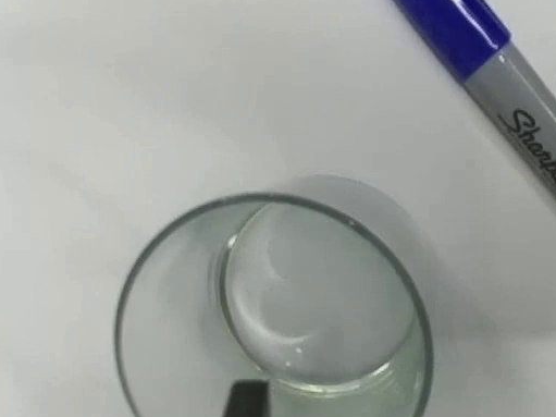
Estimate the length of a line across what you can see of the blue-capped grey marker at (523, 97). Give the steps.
Real size: about 1.9 cm
Opposite edges: (492, 122), (543, 82)
Apparent size = sqrt((543 - 492)^2 + (122 - 82)^2) = 65 px
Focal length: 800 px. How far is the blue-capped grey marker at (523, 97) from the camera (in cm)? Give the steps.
Distance from the camera = focal length * real size / apparent size = 800 * 1.9 / 65 = 23.4 cm
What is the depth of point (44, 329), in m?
0.300
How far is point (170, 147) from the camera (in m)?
0.278
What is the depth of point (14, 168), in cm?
28.6
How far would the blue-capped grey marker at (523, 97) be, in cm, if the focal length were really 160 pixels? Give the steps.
Distance from the camera = focal length * real size / apparent size = 160 * 1.9 / 65 = 4.7 cm
